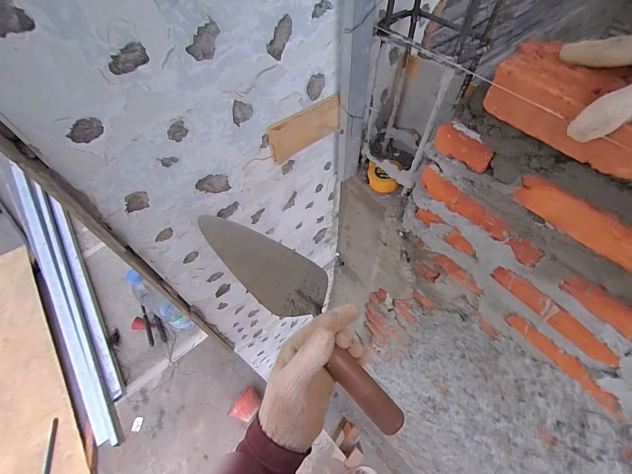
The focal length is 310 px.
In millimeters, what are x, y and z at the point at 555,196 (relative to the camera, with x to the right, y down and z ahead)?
(269, -45, 344)

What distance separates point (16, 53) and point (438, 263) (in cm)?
59.6

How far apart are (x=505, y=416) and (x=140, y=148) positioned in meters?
0.871

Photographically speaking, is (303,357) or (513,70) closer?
(303,357)

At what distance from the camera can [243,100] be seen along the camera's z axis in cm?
37.5

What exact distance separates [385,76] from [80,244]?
3.937ft

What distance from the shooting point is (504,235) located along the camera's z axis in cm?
41.8

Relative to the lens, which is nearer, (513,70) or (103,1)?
(103,1)

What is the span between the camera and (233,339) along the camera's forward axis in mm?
852

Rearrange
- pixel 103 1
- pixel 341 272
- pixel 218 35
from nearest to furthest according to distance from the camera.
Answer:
pixel 103 1 → pixel 218 35 → pixel 341 272

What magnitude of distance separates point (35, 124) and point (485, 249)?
542 mm

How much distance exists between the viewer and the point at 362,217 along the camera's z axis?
0.672m

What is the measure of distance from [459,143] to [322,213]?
0.364 m

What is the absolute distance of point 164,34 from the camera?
10.88 inches

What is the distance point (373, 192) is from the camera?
0.603 m

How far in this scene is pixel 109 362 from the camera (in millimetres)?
910

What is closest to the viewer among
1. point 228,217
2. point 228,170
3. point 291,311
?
point 291,311

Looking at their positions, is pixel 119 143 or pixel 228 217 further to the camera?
pixel 228 217

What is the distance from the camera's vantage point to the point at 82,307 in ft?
3.377

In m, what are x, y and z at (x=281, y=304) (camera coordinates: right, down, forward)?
(-0.043, 0.083, 0.377)

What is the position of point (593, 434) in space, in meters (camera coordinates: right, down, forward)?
(0.449, 0.320, 0.496)

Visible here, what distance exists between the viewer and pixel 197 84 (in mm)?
327

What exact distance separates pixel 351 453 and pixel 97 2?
1.370 m
